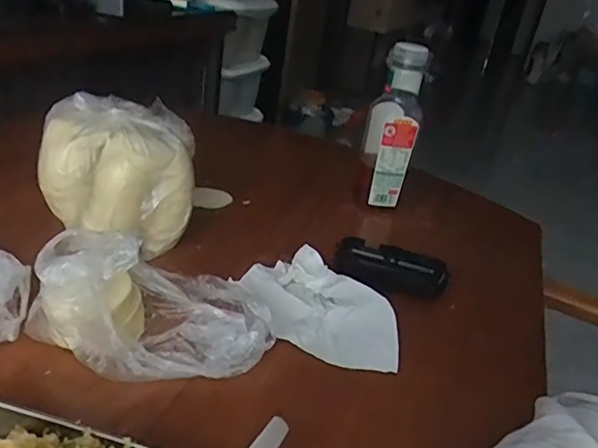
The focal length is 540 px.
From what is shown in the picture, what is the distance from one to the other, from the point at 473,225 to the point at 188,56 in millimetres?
880

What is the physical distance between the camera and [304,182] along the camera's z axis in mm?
1071

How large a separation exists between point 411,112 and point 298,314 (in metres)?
0.338

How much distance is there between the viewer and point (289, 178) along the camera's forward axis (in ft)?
3.568

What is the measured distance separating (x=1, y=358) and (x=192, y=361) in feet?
0.447

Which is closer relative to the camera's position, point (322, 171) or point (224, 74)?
point (322, 171)

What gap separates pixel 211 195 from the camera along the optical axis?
0.654 metres

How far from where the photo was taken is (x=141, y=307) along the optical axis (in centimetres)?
42.8

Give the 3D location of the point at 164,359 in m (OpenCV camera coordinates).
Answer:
(-0.096, 0.097, 0.389)

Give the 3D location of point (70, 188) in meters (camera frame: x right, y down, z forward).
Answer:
(-0.206, -0.032, 0.488)

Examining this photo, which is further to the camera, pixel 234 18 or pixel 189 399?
pixel 234 18

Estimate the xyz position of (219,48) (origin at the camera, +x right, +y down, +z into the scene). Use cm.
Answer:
(-22.2, -49.3, 152.2)

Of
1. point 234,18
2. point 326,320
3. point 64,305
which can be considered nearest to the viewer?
point 64,305

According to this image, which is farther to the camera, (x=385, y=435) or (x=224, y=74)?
(x=224, y=74)

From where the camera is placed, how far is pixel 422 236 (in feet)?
2.544

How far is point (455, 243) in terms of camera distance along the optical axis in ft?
2.636

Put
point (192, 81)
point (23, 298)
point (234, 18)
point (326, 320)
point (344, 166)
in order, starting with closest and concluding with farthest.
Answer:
point (23, 298) → point (326, 320) → point (344, 166) → point (192, 81) → point (234, 18)

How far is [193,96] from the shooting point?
1.401 meters

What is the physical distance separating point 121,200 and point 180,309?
0.114m

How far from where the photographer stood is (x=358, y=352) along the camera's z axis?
0.440 m

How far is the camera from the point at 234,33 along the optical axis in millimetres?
1575

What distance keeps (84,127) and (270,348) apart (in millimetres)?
262

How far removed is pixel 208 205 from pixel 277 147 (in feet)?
1.509
